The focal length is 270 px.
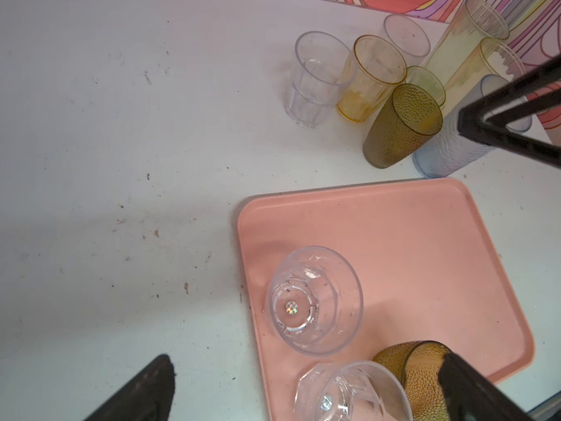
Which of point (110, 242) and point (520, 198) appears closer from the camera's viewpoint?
point (110, 242)

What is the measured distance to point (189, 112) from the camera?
0.37 m

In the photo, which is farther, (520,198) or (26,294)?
(520,198)

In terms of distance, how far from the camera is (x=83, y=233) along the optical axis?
0.950 ft

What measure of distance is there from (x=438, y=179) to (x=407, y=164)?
0.05m

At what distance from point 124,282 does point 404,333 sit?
12.35 inches

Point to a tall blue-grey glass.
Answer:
[438, 153]

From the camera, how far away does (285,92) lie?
42.5cm

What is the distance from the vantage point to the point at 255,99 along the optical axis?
0.41m

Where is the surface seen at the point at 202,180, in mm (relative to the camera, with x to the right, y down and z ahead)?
(-90, -34, 339)

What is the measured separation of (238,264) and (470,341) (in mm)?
315

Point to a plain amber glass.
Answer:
[372,76]

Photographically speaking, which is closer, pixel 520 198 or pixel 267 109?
pixel 267 109

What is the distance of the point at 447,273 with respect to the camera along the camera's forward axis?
36.5cm

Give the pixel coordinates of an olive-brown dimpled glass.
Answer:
(400, 128)

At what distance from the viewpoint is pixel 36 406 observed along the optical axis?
23.5 centimetres

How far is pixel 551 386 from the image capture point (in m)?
0.34

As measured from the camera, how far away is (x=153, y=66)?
1.260 feet

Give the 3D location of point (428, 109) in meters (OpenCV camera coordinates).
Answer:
(0.199, -0.127, 0.353)

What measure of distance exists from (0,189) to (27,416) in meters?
0.19
